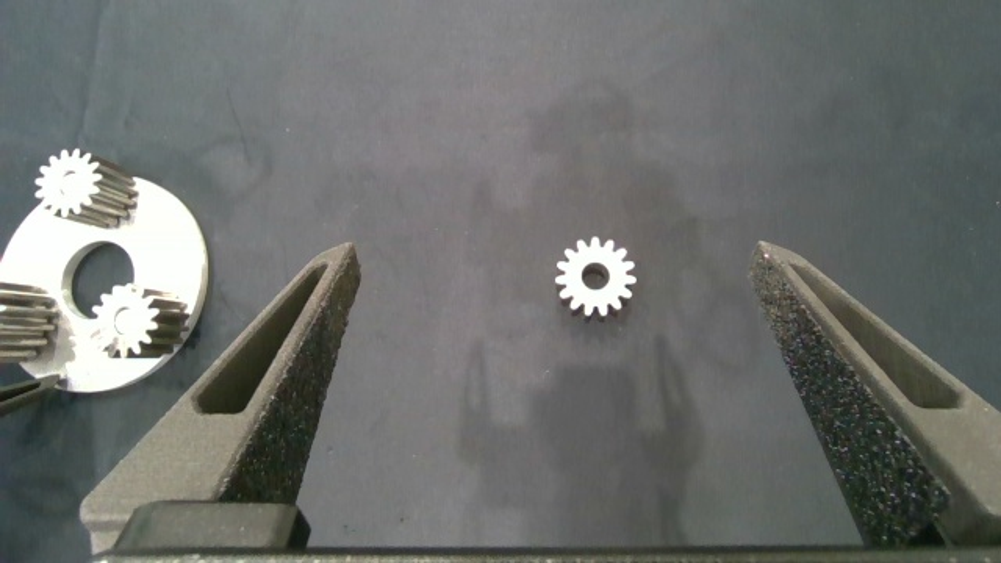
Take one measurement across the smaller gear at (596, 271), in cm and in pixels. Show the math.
Actual span: about 4.0 cm
Edge pixels: (591, 315), (600, 241)
Apparent span = sqrt((600 - 591)^2 + (315 - 241)^2) = 75 px
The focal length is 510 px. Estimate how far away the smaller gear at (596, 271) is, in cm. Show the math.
Depth = focal length * actual span / apparent span = 510 * 4.0 / 75 = 27.2 cm
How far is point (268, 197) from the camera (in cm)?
32.3
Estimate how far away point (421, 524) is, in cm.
28.1
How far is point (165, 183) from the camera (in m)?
0.332
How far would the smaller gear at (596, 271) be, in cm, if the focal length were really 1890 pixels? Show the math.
Depth = focal length * actual span / apparent span = 1890 * 4.0 / 75 = 100.8 cm
